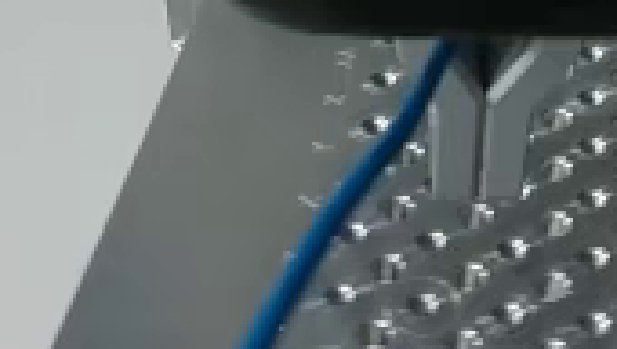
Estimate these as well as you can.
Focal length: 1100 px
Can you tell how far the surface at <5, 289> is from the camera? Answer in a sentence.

The camera sees the surface at <5, 289> at a depth of 111.6 cm.

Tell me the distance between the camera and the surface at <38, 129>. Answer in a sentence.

The estimated depth of the surface at <38, 129> from the camera is 128.6 cm.

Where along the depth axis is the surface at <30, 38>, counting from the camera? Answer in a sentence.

The image puts the surface at <30, 38> at a depth of 140.7 cm.

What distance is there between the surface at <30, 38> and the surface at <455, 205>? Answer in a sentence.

distance from the surface at <30, 38> to the surface at <455, 205> is roughly 120.1 cm

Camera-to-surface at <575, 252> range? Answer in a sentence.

The estimated depth of the surface at <575, 252> from the camera is 26.9 cm.

